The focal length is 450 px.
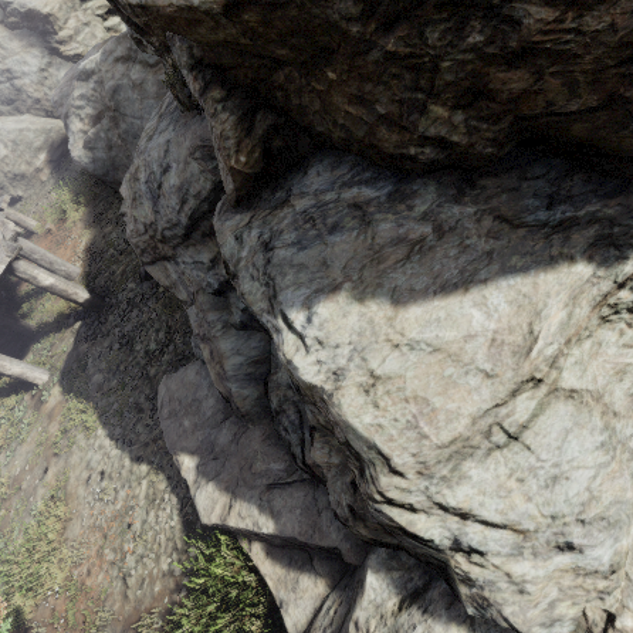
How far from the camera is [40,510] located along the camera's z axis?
9.44 metres

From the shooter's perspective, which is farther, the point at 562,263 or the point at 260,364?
the point at 260,364

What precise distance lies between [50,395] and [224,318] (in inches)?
272

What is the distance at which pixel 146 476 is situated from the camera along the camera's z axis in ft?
27.8

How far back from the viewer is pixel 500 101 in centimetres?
261

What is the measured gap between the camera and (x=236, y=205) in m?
4.56

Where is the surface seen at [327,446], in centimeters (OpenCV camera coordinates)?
(12, 127, 471)

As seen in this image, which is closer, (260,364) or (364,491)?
(364,491)

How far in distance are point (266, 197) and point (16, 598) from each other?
876 cm

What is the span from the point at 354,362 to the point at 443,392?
2.24 ft

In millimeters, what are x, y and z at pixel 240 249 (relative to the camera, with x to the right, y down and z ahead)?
(-709, -656, 4302)

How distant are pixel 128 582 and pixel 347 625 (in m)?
4.76

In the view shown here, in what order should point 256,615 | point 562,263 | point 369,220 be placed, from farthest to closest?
point 256,615, point 369,220, point 562,263

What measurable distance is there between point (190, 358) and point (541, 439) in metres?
7.11

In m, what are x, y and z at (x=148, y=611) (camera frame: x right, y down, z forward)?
(-2.44, 4.27, 7.31)

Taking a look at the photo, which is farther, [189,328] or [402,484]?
[189,328]

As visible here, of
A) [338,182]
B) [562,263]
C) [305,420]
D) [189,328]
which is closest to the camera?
[562,263]

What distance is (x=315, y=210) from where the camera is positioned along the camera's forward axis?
3.88 m

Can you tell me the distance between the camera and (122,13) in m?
4.32

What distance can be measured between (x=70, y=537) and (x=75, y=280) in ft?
23.2

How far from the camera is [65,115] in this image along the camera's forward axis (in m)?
13.7

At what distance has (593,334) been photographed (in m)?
3.28

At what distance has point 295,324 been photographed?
3.72 metres
